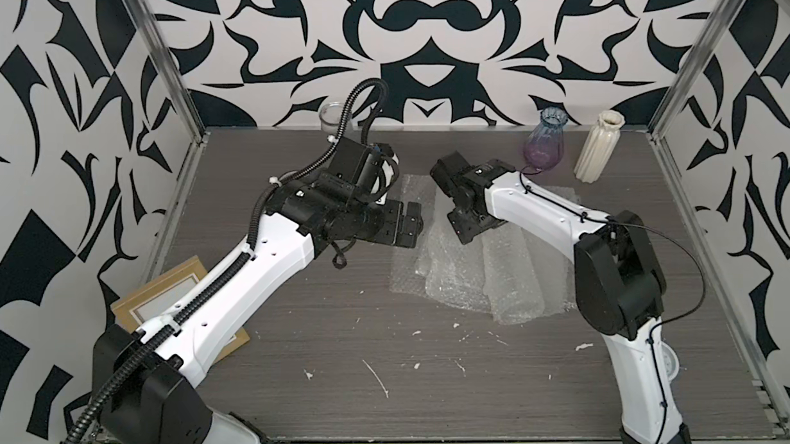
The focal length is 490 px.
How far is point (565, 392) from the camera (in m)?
0.844
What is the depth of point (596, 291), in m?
0.564
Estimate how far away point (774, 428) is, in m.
0.829
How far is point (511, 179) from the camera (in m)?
0.712
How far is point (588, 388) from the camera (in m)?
0.853
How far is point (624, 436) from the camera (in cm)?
68.4
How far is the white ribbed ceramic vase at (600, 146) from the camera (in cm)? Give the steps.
Endpoints: (584, 182), (615, 109)
Physical size ≈ 17.5 cm
Size in the image = √((615 − 584)² + (182 − 109)²) = 79 px
Depth = focal length × physical size / size in the image = 490 × 17.5 / 79 = 108.5 cm
